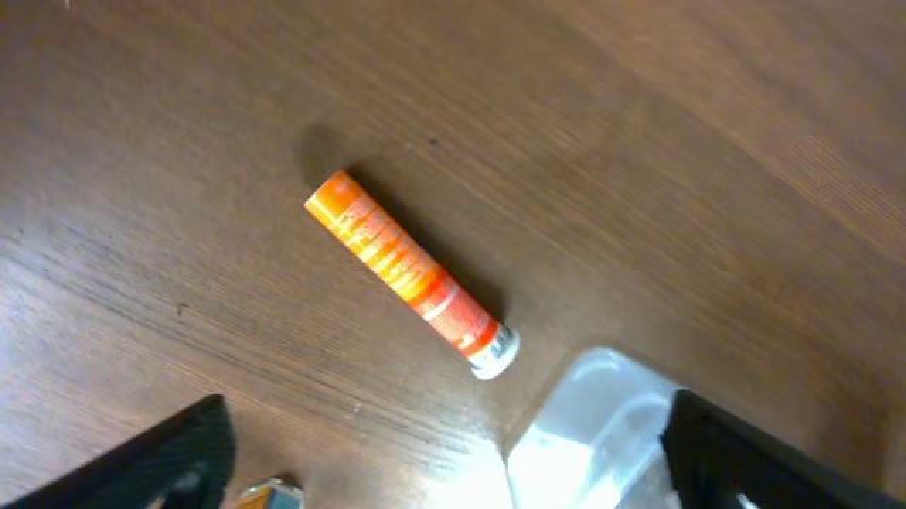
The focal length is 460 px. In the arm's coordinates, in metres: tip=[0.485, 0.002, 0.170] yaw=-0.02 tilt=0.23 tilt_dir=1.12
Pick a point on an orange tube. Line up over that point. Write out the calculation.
Orange tube: pixel (341, 205)
Where the gripper would land: (423, 246)
Gap right in the image ≈ -0.041 m
Gap up in the image ≈ 0.023 m
Image right, in the arm's axes = (cos(yaw), sin(yaw)) = (cos(-0.02), sin(-0.02)) = (1.000, -0.020)
Image up, in the arm's axes = (-sin(yaw), cos(yaw)) = (0.020, 1.000)
Move = gap right × image right + gap up × image up = -0.041 × (1.000, -0.020) + 0.023 × (0.020, 1.000) = (-0.041, 0.024) m
Target = tip + move = (0.485, 0.002) + (-0.041, 0.024) = (0.444, 0.026) m
Distance to move = √((-0.041)² + 0.024²) = 0.048 m
Already lined up (within 0.02 m)? 0.048 ≥ 0.02, so no
